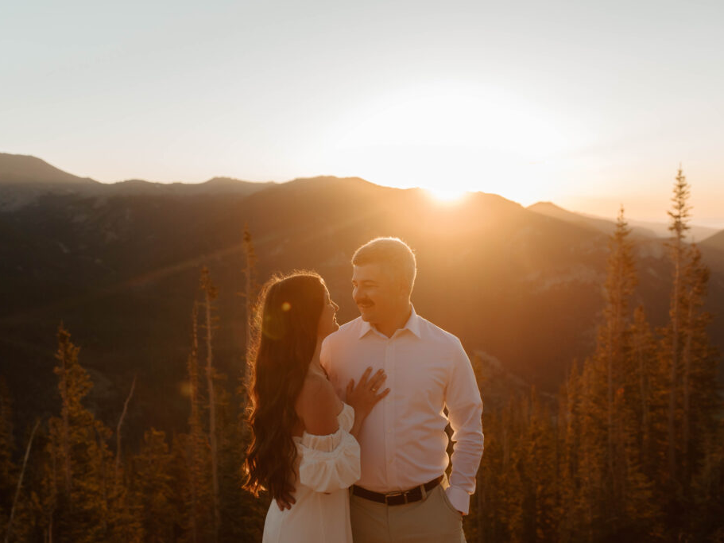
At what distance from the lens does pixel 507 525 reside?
36.6 m

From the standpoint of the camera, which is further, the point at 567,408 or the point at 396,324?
the point at 567,408

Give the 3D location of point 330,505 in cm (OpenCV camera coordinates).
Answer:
(-19, 138, 345)

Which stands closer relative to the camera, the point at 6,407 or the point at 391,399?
the point at 391,399

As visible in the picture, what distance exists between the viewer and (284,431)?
3.25 metres

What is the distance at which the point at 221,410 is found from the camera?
28.6 meters

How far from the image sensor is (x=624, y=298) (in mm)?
29908

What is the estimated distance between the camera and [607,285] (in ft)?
96.8

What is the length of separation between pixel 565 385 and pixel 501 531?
36126 mm

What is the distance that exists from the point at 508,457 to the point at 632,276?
19.2m

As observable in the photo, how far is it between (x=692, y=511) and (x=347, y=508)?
2435 cm

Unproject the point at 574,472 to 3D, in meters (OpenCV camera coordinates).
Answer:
(17.22, 16.35, 47.73)

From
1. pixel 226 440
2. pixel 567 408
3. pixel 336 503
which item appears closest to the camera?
pixel 336 503

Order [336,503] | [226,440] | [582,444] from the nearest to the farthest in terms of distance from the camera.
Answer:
[336,503] < [226,440] < [582,444]

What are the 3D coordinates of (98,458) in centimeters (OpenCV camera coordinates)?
(-1398, 991, 3066)

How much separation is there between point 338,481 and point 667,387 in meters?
34.7

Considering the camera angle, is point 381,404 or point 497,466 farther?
point 497,466

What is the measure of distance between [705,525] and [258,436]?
869 inches

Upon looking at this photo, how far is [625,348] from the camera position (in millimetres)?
31689

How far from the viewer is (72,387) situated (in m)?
25.5

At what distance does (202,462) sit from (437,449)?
28037mm

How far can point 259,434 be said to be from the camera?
11.0ft

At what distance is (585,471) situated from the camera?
30.3 m
